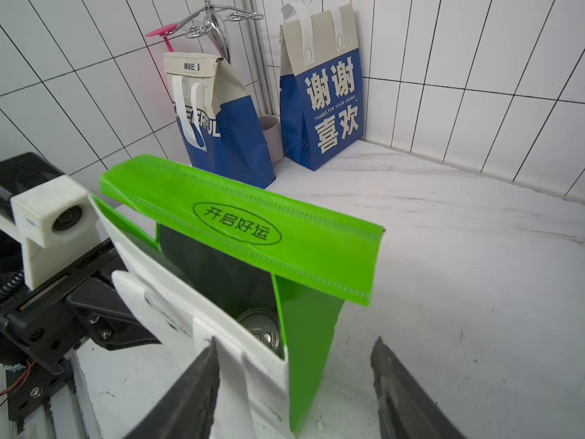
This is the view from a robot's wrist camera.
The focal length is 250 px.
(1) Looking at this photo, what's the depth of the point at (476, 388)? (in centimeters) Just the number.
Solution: 27
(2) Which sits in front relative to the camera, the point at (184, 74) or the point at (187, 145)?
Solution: point at (184, 74)
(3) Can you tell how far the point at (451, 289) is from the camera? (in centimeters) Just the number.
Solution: 35
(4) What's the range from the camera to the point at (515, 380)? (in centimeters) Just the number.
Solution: 27
